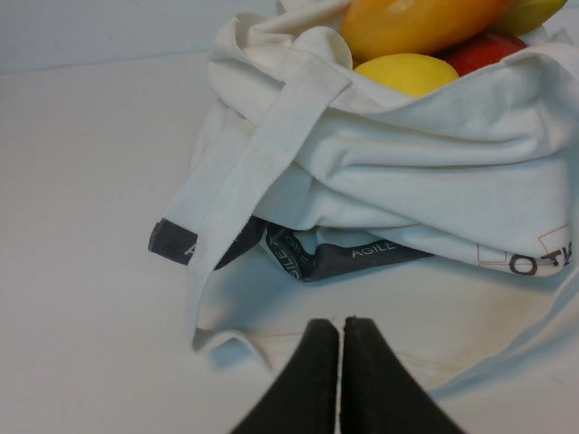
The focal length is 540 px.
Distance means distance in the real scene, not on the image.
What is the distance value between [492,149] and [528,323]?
0.090m

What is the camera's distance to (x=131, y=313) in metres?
0.314

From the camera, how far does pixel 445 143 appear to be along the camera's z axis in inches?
10.19

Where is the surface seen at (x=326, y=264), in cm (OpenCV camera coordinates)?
(2.1, 2.6, 30.0)

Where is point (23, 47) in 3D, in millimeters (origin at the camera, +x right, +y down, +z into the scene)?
(-263, -169, 567)

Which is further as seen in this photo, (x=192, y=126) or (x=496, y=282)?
(x=192, y=126)

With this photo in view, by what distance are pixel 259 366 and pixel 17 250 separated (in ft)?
0.630

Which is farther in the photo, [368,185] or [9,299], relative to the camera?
[9,299]

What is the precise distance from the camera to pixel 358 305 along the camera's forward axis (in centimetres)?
29.6

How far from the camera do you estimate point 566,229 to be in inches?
10.48

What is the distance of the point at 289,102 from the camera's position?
0.854ft

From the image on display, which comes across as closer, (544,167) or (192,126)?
(544,167)

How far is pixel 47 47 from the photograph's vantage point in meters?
0.568

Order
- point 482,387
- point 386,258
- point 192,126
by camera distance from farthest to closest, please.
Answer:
point 192,126
point 386,258
point 482,387

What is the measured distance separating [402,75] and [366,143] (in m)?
0.053

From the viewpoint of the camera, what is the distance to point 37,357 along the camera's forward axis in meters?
0.299

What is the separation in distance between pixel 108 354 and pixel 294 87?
16.9cm

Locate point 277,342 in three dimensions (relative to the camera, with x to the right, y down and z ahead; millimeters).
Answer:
(-6, 65, 282)

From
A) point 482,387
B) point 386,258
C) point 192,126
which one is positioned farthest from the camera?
point 192,126

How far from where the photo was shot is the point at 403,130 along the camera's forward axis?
26.1cm

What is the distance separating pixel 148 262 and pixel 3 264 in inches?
3.69

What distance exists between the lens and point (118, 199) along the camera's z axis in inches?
15.58

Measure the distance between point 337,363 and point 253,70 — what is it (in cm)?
21.9
